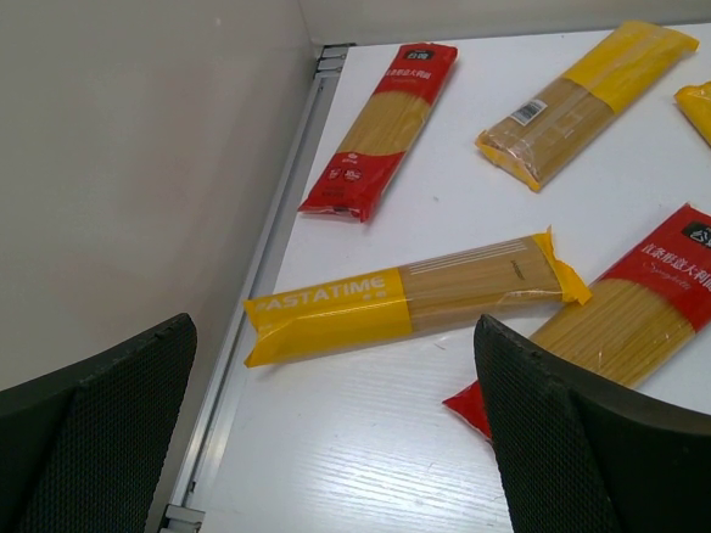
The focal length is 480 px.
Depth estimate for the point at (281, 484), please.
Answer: Roughly 0.396 meters from the viewpoint.
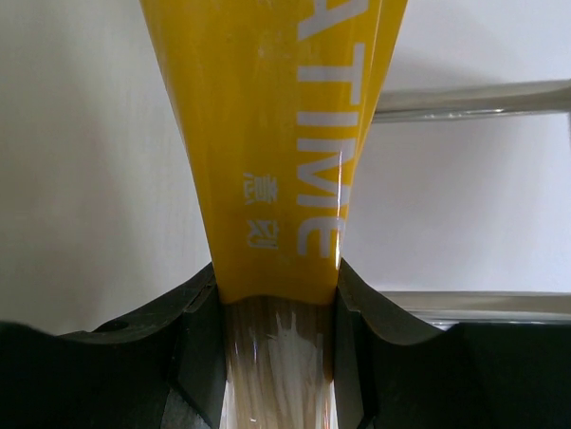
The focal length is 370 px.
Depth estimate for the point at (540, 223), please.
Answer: Roughly 0.328 meters from the viewpoint.
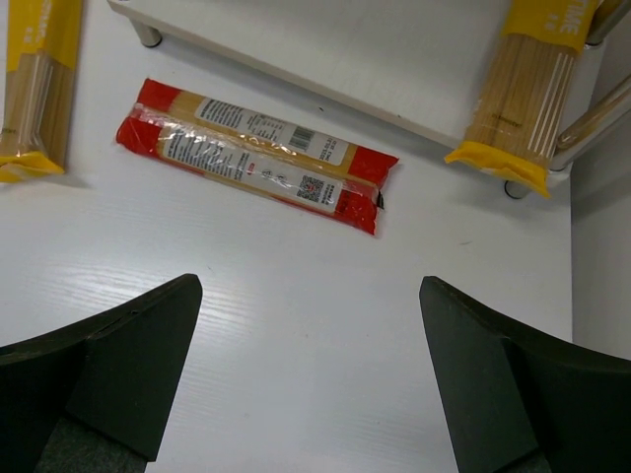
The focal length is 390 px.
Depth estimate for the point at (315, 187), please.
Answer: Roughly 0.389 meters from the viewpoint.
